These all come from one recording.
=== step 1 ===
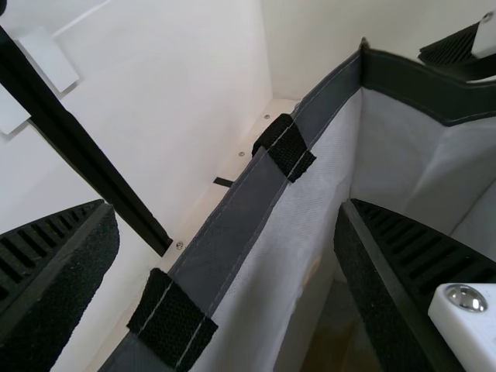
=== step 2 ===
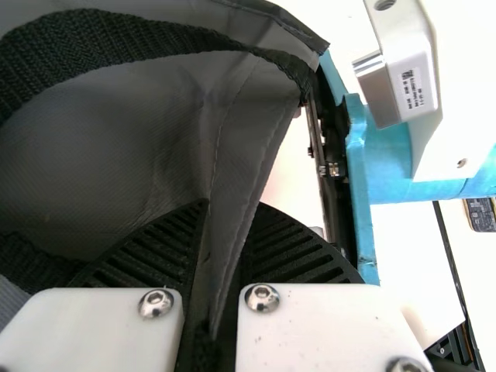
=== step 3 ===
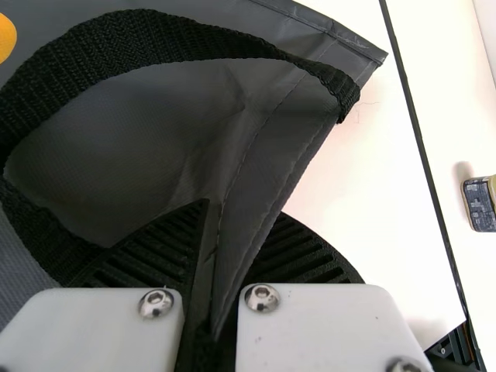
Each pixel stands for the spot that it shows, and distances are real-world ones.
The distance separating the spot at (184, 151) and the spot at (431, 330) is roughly 46.5cm.
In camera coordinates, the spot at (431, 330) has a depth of 44.5cm.
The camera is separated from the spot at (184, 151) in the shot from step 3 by 20.9cm.
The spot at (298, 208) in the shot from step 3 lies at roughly 36.5cm from the camera.
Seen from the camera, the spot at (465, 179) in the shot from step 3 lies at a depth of 53.3cm.
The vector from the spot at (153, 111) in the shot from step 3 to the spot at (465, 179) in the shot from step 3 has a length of 56.1cm.
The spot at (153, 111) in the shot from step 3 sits 20.3cm from the camera.
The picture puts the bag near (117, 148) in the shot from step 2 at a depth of 17.6cm.
